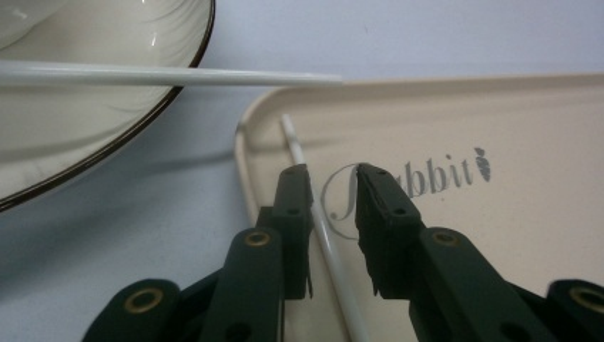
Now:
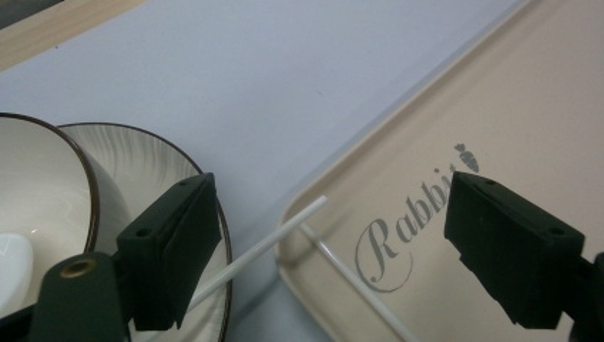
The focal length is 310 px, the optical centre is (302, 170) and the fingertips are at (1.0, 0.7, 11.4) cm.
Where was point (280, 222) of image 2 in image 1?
[263, 96]
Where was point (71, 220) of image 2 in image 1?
out of view
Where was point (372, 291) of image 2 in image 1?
[326, 226]
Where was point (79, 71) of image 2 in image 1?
out of view
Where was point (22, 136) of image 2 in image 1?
out of view
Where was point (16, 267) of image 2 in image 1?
out of view
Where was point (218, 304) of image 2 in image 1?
[135, 120]
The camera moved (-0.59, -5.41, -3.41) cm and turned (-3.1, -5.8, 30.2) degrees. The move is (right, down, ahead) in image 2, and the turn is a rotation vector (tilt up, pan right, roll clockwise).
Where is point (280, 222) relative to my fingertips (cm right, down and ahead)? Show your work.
Same point in image 1: (263, 96)
Lens distortion: small
With the camera's turn undone = (263, 96) rotated by (3.1, 5.8, -30.2) degrees = (257, 102)
Shift in y = 102 - 222 = -120 px
Pixels from centre = 102 - 170 = -68 px
Depth = (focal length × move down - pixels from centre × move ahead) / shift = (310 × (-5.41) - (-68) × (-3.41)) / (-120) = (-1677.1 - 231.88) / (-120) = -1908.98 / (-120) = 15.9 cm
Right of the camera = (x - centre x) × depth / focal length = (280 - 302) × 15.9 / 310 = -1.1 cm
Down from the camera = (y - centre y) × depth / focal length = (222 - 170) × 15.9 / 310 = 2.7 cm
From the fingertips = (right, down, depth) - fingertips = (-1.1, 2.7, 15.9) - (1.0, 0.7, 11.4) = (-2.1, 2.0, 4.5) cm
Between the fingers? no
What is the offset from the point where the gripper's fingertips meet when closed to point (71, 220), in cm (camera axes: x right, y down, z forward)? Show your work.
Same point in image 1: out of view, so can't triangulate
Estimated depth ≈ 15.9 cm
Right of the camera ≈ -12.0 cm
Down from the camera ≈ 2.6 cm
From the fingertips = (right, down, depth) - fingertips = (-12.0, 2.6, 15.9) - (1.0, 0.7, 11.4) = (-13.0, 1.9, 4.5) cm
Between the fingers? no
